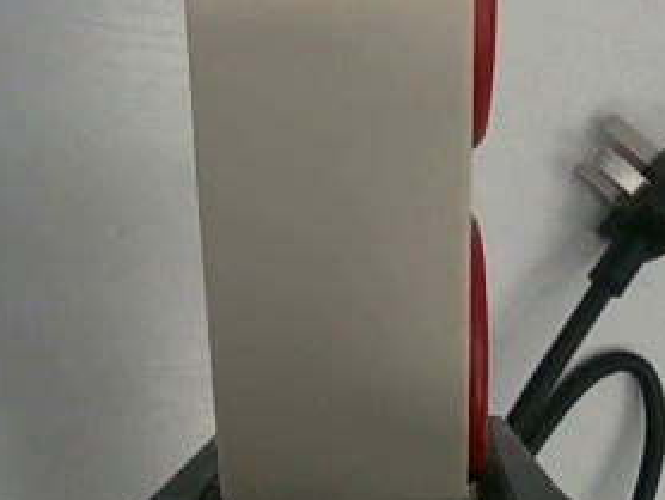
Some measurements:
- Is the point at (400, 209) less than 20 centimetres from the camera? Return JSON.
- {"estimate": true}
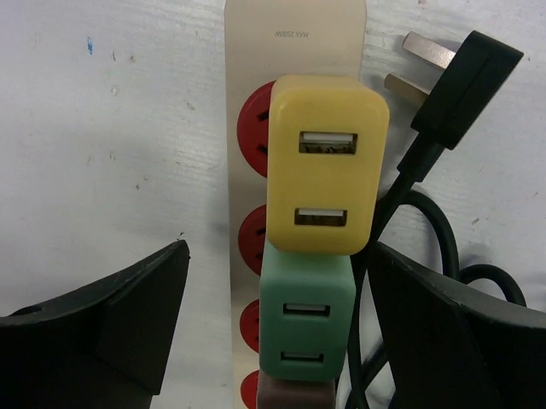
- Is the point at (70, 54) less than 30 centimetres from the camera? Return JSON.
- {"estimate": true}
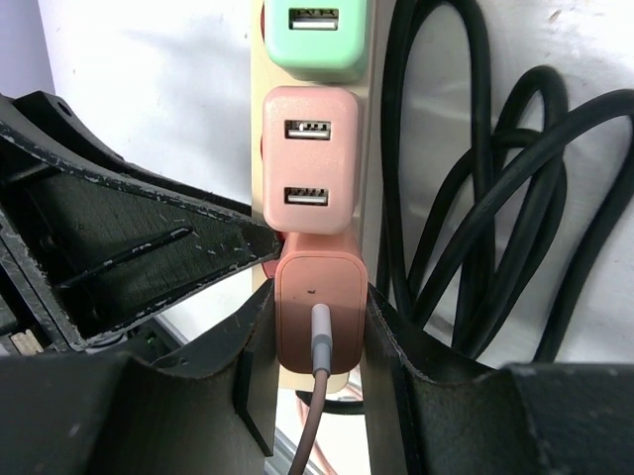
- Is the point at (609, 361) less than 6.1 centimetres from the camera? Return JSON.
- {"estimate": false}
